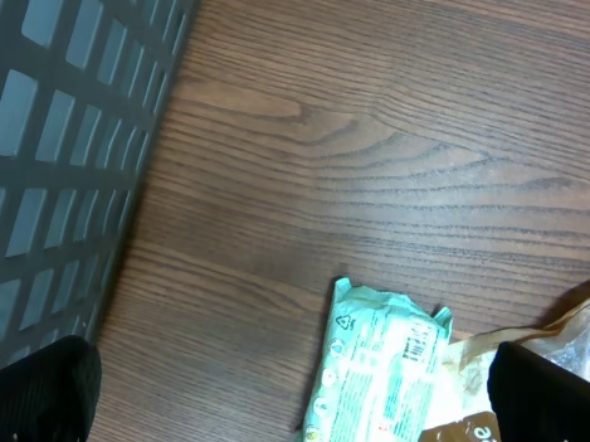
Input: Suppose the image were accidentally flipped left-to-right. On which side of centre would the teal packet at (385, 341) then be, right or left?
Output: Left
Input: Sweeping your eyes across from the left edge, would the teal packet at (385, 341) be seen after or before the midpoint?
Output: After
